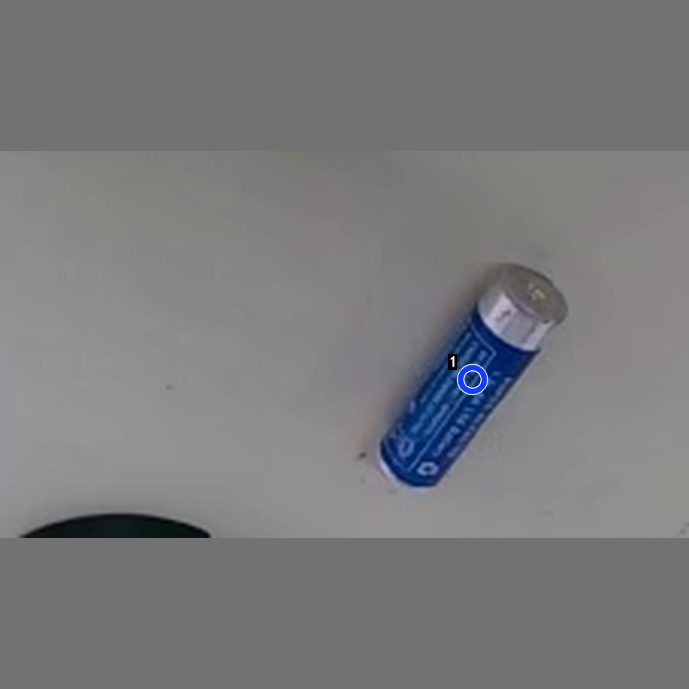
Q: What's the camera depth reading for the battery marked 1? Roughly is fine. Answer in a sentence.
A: The depth is 0.21 m.
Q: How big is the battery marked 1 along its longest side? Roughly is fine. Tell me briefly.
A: About 0.05 m, I think.
